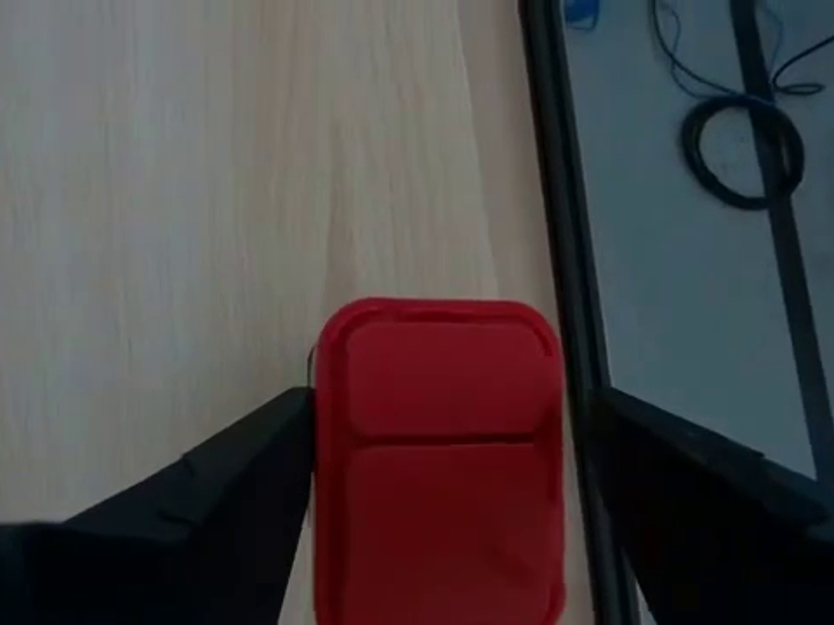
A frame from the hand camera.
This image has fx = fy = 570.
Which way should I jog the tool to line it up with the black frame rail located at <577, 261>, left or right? Right
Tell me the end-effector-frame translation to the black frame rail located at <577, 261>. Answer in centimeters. 9.5 cm to the right, then 3.3 cm down, then 22.8 cm forward
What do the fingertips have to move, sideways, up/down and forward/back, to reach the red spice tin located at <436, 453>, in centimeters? 0.4 cm to the left, then 0.5 cm down, then 0.8 cm back
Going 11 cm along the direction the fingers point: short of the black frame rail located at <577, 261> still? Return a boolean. True
